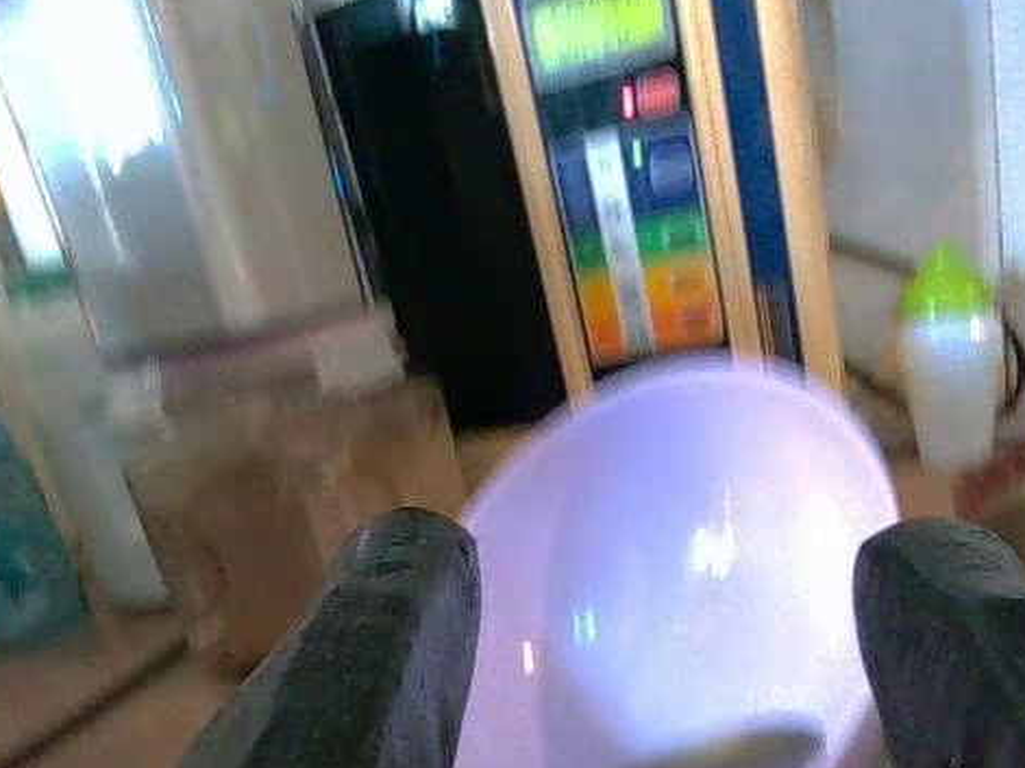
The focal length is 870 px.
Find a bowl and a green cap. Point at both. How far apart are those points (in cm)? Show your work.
Bowl: at (671, 534), depth ≈ 27.4 cm
Green cap: at (945, 288), depth ≈ 43.7 cm
Gap in the image plane ≈ 19.3 cm
Depth gap = 43.7 − 27.4 = 16.3 cm
Total distance = √(gap in the image plane² + depth gap²) = √(19.3² + 16.3²) = 25.3 cm
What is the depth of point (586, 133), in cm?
39.3
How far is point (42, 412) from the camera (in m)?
0.469
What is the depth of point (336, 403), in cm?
34.3
